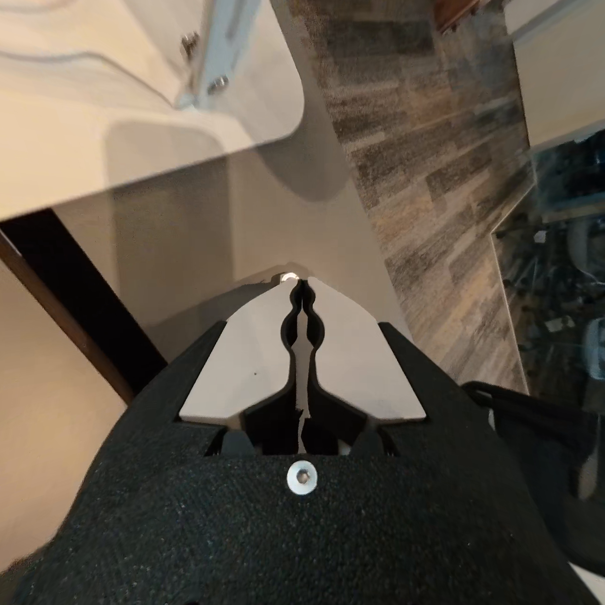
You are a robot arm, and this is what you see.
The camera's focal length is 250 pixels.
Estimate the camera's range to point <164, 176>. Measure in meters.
Close to 0.113m.

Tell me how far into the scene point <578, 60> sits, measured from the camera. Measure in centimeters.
That's 200.0cm.

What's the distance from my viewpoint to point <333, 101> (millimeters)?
About 1045mm from the camera.

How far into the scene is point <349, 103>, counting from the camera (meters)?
Point <349, 103> sits about 1.096m away.

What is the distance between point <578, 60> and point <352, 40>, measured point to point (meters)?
About 2.285m.

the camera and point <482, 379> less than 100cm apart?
Nope

